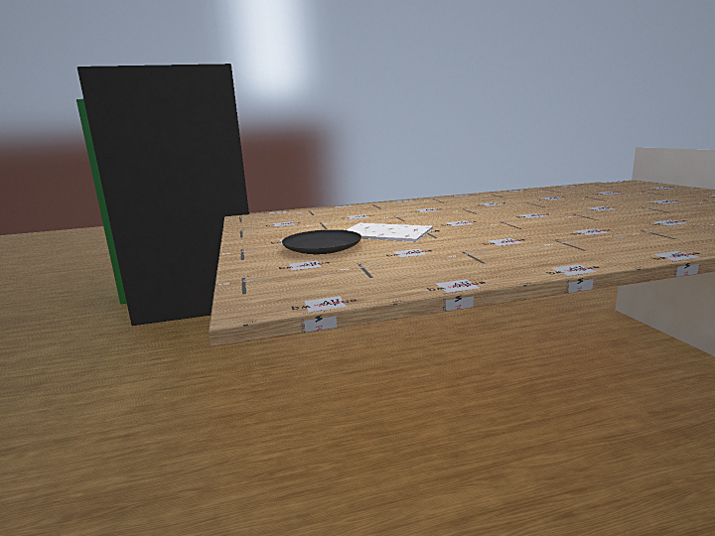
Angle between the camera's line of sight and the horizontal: 17 deg
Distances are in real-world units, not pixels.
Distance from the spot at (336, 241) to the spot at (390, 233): 0.154 meters
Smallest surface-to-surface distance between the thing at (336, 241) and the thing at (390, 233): 0.016 meters
